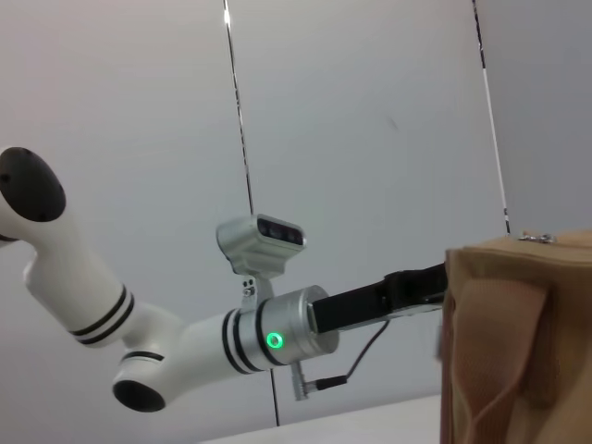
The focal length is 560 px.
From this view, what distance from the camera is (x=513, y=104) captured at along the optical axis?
85.9cm

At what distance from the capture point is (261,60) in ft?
2.807

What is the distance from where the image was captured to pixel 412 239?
2.910 ft

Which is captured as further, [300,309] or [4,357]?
[4,357]

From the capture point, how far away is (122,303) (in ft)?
1.627

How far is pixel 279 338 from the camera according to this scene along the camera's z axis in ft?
1.532

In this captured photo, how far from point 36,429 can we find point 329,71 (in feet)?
2.183

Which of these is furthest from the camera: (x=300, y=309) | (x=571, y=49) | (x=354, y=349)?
(x=354, y=349)

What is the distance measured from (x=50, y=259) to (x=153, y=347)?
0.122 meters

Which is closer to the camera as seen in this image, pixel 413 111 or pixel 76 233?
pixel 76 233

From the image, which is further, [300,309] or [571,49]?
[571,49]

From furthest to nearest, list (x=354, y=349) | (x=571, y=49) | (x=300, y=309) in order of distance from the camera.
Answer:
(x=354, y=349) > (x=571, y=49) > (x=300, y=309)

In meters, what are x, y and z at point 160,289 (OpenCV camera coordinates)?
(-0.207, 0.096, 0.819)

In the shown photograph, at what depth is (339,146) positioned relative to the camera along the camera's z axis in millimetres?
873

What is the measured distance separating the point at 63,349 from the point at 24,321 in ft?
0.211

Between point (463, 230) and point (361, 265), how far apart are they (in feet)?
0.583

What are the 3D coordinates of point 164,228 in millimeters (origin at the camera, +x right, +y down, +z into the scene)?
(-203, 7, 824)

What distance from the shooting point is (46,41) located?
0.808 m

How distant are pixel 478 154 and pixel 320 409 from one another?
474 millimetres

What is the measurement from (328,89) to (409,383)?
476 mm

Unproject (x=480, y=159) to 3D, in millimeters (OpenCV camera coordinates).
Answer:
(287, -103, 908)

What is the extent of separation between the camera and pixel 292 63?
0.864 meters

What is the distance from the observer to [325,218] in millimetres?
865
